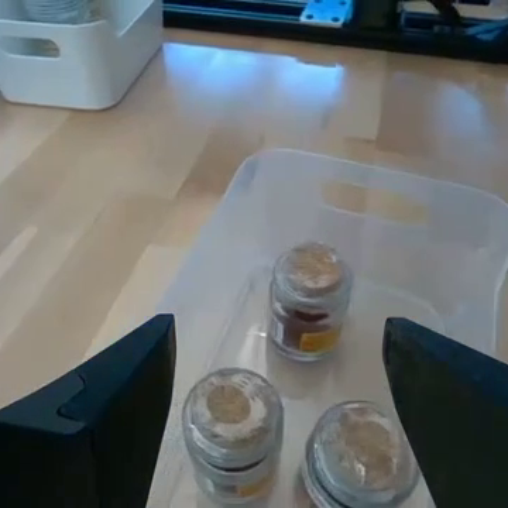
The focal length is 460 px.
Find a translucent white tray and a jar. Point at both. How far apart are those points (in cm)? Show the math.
Translucent white tray: pixel (381, 226), depth ≈ 32.5 cm
Jar: pixel (233, 404), depth ≈ 16.9 cm
Difference across the image ≈ 13.3 cm
Depth difference = 32.5 - 16.9 = 15.6 cm
Total distance = √(difference across the image² + depth difference²) = √(13.3² + 15.6²) = 20.5 cm
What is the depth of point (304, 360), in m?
0.248
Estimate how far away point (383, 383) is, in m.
0.245
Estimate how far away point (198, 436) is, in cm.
16.6
